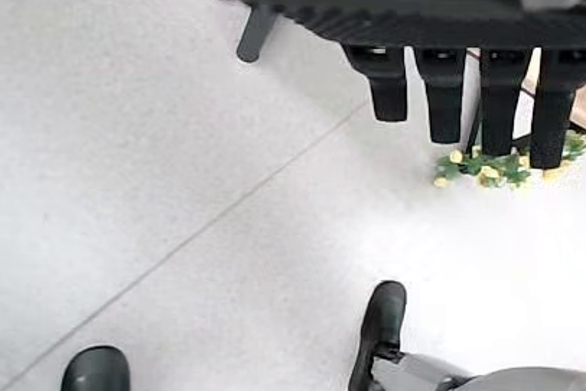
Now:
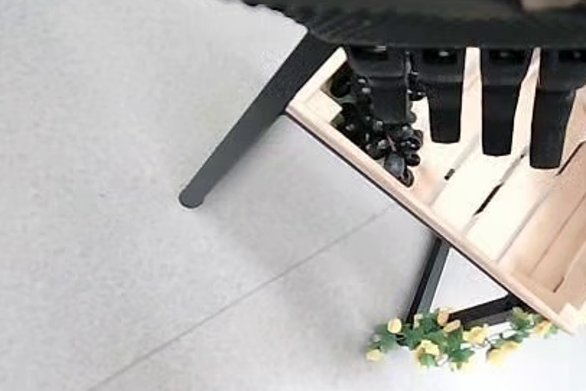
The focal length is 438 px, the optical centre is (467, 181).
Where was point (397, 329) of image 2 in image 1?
[459, 159]
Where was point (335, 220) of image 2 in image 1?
hidden
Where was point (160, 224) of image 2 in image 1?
[227, 79]
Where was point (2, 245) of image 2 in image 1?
[101, 111]
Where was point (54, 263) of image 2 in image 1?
[149, 122]
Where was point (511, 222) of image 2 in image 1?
hidden
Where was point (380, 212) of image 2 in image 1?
hidden
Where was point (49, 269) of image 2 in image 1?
[147, 127]
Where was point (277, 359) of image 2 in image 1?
[358, 190]
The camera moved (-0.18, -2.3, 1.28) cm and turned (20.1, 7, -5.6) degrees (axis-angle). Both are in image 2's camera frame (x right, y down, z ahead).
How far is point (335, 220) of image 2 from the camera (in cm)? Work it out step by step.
Match in image 1: hidden, so can't triangulate
Depth ≈ 77.4 cm
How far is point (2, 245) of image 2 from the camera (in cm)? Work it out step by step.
Match in image 1: (101, 111)
Lens distortion: too large to triangulate
Depth ≈ 47.9 cm
